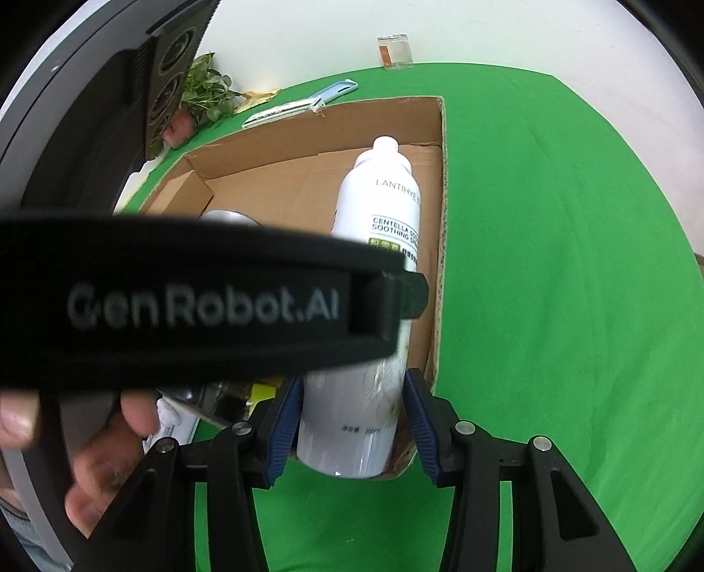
Between the white spray bottle near (379, 207) and the green cloth near (550, 264), what's closest to the camera? the white spray bottle
How far is the potted plant near (207, 93) from me, looking through this camera, in m? about 0.648m
From the camera, how far is pixel (389, 392), in m? about 0.109m
From where this photo was taken, how far away is pixel (351, 426), in m? about 0.106m
I'd like the distance from the camera to pixel (177, 126). Measure in m. about 0.695m
Which is the more distant of pixel (196, 97) and pixel (572, 250)? pixel (196, 97)
camera to pixel (482, 364) distance pls
Measure in m. about 0.194m
Determine whether pixel (352, 377) is located at a distance greater than 0.2m from the camera. no
